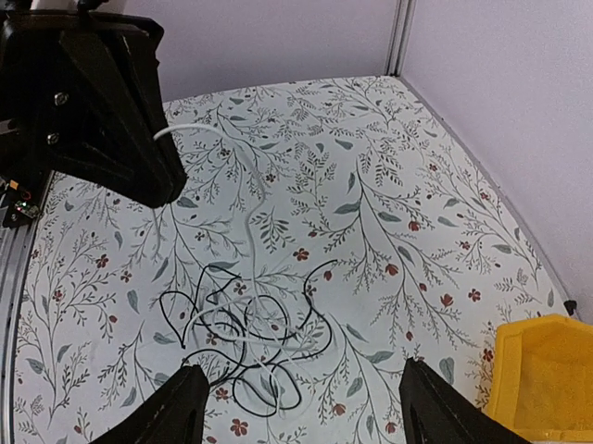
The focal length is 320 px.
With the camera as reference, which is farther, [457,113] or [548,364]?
[457,113]

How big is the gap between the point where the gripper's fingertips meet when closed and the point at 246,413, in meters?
0.21

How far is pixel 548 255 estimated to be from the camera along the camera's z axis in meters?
0.35

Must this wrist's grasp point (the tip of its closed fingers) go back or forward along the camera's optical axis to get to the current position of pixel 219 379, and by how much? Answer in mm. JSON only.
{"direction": "forward", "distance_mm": 176}

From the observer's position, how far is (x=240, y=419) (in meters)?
0.25

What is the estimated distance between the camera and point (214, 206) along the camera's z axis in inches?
15.70

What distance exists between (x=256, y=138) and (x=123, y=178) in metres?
0.39

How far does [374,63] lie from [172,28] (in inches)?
17.97

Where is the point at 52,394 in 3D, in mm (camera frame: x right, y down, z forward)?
(-268, 191, 235)

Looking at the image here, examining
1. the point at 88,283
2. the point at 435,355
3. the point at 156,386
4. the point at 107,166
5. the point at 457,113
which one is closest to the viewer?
the point at 107,166

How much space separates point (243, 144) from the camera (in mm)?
474

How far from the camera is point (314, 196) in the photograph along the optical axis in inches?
16.21

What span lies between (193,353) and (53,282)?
8.70 inches

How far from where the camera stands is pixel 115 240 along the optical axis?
36.2 cm

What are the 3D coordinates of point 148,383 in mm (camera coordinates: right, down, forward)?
(-148, 162, 261)

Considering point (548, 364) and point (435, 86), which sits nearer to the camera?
point (548, 364)

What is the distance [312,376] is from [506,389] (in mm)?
189

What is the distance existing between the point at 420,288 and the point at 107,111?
0.34 m

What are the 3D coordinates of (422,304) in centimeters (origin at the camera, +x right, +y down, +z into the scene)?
(13.7, 9.3, 32.0)

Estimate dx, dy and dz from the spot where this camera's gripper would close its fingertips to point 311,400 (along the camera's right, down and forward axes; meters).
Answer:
(0.012, 0.115, 0.168)

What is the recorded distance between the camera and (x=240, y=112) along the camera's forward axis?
0.53 meters

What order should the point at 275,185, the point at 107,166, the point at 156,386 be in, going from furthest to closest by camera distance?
1. the point at 275,185
2. the point at 156,386
3. the point at 107,166

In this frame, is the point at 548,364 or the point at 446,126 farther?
the point at 446,126

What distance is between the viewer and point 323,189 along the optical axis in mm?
421

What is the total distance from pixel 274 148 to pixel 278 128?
0.173 feet

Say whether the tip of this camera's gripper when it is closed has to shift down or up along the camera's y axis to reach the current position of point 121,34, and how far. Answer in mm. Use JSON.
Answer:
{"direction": "up", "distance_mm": 135}

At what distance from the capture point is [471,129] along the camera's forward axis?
1.629 ft
